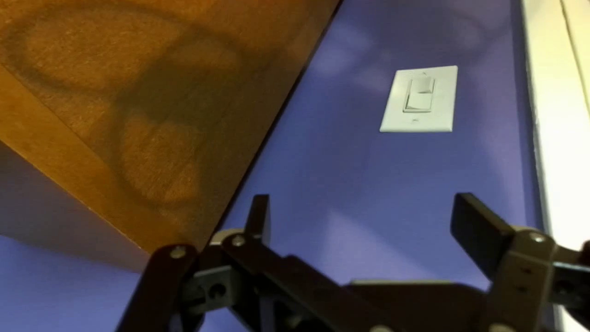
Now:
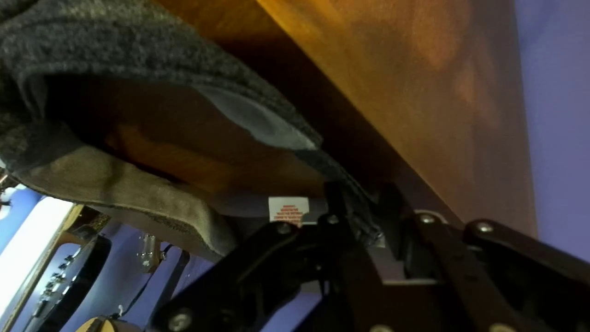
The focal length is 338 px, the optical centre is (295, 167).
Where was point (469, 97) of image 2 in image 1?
[133, 67]
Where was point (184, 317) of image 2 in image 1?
on the gripper
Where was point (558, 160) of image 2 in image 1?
[272, 166]
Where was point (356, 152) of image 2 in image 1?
out of view
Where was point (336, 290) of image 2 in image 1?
on the gripper
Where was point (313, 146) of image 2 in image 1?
out of view
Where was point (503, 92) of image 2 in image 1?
[232, 92]
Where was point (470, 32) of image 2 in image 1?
[188, 21]
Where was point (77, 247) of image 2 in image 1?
out of view
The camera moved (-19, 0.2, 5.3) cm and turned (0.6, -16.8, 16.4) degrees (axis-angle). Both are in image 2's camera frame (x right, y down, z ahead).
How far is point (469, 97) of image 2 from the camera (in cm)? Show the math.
Same point in image 1: (133, 67)
Lens distortion: small
Without the rotation = (133, 67) rotated by (-0.6, 16.8, -16.4) degrees = (223, 112)
Disparity in x = 223 - 469 = -246 px
Pixels from centre = 223 - 295 = -72 px
Depth = (focal length * move right - pixels from centre * move ahead) / disparity = (338 * (-19) - (-72) * 5.3) / (-246) = (-6422 - (-381.6)) / (-246) = -6040.4 / (-246) = 24.6 cm
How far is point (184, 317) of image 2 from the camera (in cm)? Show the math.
Same point in image 1: it moves with the camera, so can't triangulate
Depth: about 8.2 cm
